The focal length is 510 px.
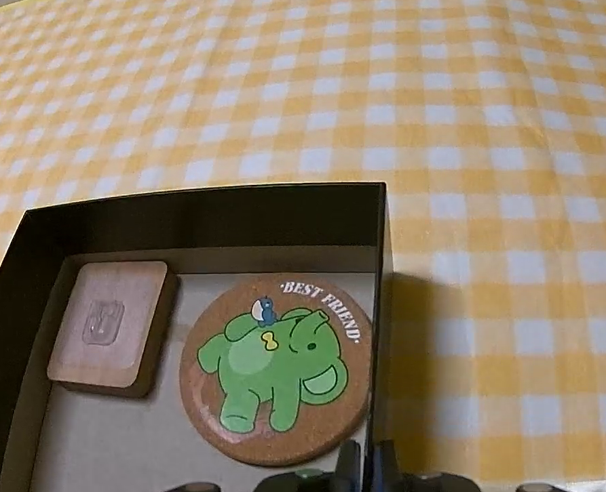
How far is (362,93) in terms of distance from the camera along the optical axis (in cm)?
34.6

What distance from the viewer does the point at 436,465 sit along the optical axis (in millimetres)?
200

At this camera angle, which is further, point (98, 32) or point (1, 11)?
point (1, 11)

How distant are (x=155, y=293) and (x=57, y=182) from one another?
0.581 ft

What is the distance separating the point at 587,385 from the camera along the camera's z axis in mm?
203

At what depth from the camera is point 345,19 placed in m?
0.410

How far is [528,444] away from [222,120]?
292 mm

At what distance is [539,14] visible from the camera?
0.378 metres

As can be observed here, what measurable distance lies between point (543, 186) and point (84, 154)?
0.339m

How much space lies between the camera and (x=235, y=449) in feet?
0.705

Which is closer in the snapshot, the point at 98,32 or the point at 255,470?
the point at 255,470

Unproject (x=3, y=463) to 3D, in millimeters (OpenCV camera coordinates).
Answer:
(-163, 105, 215)

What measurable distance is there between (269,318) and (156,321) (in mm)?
62

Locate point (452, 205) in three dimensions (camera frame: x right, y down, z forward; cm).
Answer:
(8.3, -2.4, 27.6)

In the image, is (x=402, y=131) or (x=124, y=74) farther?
(x=124, y=74)

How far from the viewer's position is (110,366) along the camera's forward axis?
24.5cm

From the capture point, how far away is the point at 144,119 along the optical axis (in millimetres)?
389
